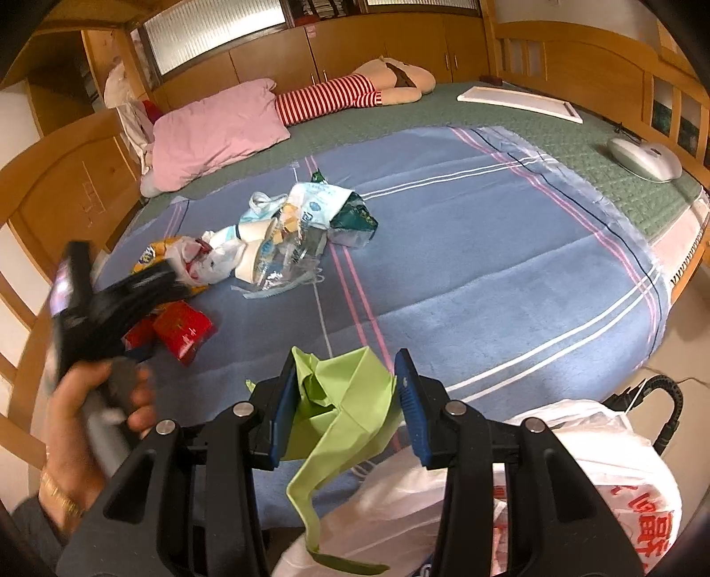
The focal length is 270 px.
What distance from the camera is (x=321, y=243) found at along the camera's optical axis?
12.59 inches

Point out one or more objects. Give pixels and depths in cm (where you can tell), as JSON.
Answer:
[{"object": "white carrier bag", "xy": [620, 466]}, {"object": "blue striped blanket", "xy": [488, 275], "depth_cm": 25.0}, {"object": "white board", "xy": [519, 104], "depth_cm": 69.2}, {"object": "striped stuffed toy", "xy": [346, 96], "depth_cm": 86.4}, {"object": "green mattress cover", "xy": [630, 195]}, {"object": "pink pillow", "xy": [218, 129], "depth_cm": 71.9}]

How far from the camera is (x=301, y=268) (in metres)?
0.31

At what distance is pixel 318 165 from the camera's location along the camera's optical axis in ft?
1.73

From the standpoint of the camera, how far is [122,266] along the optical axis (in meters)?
0.47

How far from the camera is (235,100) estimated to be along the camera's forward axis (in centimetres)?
76.2

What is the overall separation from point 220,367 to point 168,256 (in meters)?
0.16

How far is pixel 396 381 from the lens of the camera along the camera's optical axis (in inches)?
4.36

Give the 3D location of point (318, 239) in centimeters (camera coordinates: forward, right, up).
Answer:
(30.2, -3.7, 5.4)

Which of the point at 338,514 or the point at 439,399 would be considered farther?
the point at 338,514

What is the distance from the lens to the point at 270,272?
0.30 metres

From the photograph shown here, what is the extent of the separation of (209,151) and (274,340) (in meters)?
0.76

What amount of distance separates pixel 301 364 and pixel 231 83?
1455 mm

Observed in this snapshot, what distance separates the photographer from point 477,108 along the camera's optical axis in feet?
2.26

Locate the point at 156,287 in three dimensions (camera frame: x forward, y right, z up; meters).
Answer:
(0.178, -0.155, 0.001)

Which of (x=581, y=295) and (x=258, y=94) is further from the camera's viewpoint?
(x=258, y=94)

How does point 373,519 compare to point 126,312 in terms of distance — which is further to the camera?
point 126,312

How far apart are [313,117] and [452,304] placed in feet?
3.17
